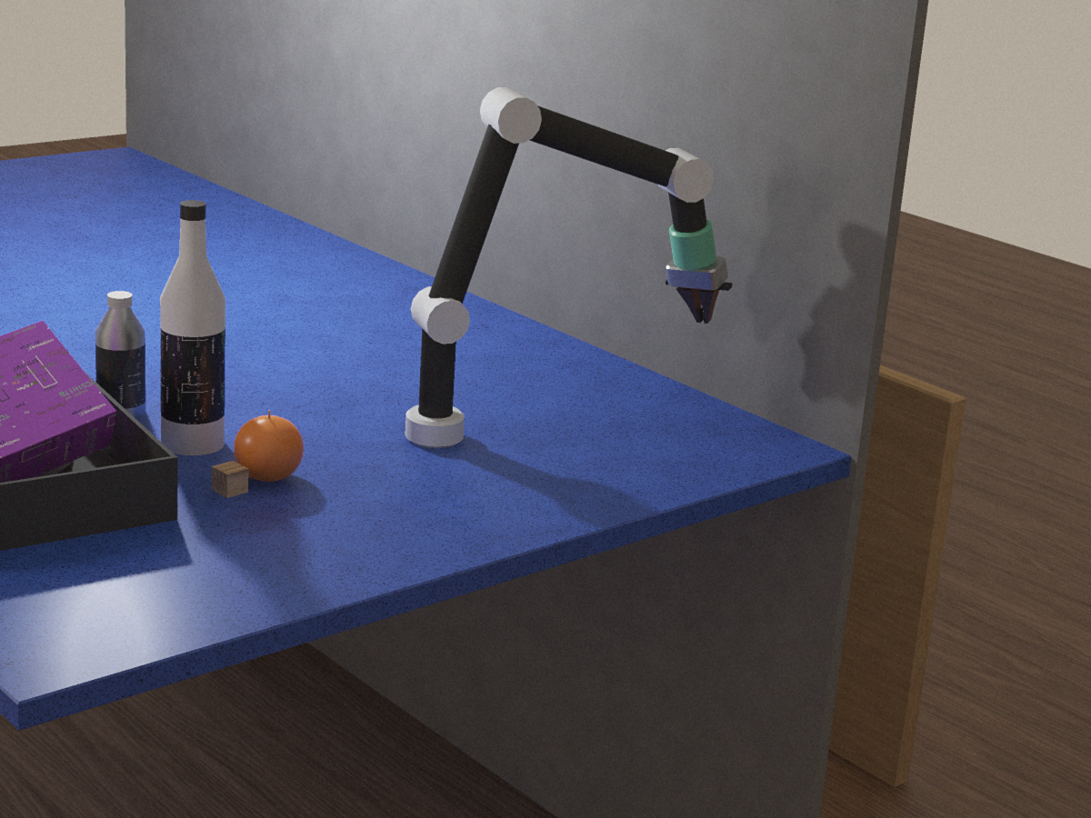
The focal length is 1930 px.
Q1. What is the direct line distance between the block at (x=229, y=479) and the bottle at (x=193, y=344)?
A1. The distance is about 0.2 meters.

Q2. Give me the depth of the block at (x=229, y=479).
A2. It's about 2.2 meters away.

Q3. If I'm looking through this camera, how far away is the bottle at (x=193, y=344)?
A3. Somewhere near 2.3 meters.

